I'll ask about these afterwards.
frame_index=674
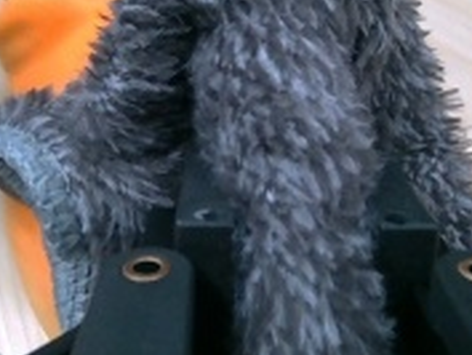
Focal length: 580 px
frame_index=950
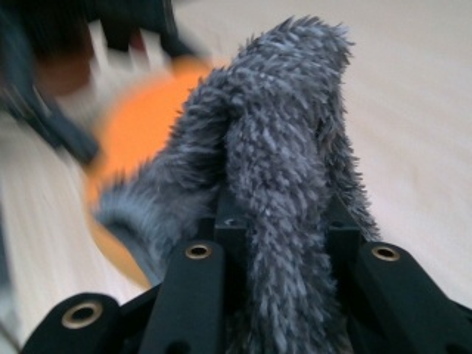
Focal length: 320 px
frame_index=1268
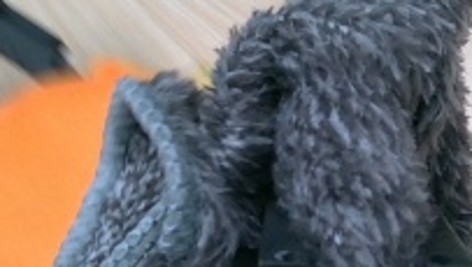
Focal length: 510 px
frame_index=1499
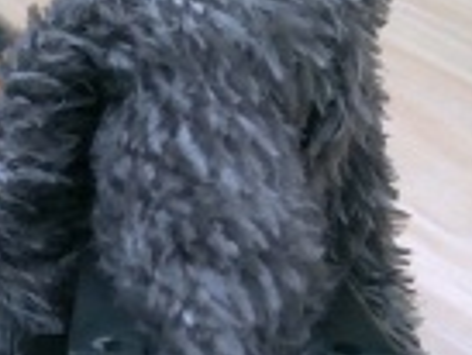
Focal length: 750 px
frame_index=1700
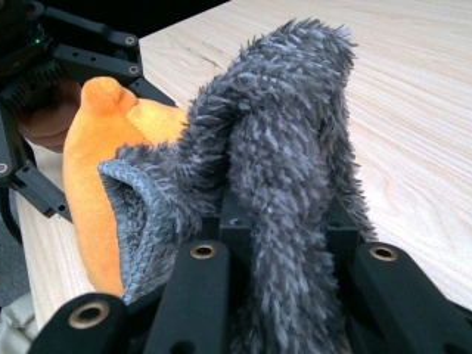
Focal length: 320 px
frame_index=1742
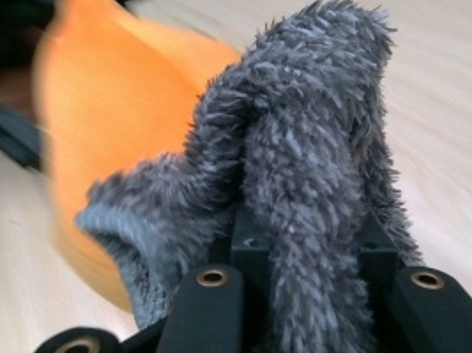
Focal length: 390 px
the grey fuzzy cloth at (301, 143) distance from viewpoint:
8 centimetres.
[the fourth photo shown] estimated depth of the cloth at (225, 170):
8 centimetres.
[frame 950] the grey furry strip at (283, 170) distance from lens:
7 centimetres.
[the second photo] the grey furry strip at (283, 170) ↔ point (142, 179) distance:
5 centimetres.
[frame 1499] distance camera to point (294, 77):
8 centimetres.
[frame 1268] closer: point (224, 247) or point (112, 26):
Point (224, 247).
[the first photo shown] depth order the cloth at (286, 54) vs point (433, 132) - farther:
Point (433, 132).
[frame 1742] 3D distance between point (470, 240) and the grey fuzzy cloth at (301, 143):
16 centimetres.
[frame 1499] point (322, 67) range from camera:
8 centimetres.
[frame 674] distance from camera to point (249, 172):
8 centimetres.
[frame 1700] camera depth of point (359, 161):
25 centimetres.
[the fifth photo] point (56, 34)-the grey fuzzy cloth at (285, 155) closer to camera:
The grey fuzzy cloth at (285, 155).
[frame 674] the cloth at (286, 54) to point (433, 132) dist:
3 centimetres.
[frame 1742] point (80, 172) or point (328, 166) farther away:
Point (80, 172).
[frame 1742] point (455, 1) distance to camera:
37 centimetres.
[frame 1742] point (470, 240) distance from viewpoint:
19 centimetres.
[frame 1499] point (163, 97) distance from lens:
8 centimetres.
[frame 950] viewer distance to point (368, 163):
22 centimetres.
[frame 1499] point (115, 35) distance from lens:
8 centimetres.
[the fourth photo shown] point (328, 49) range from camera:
9 centimetres.
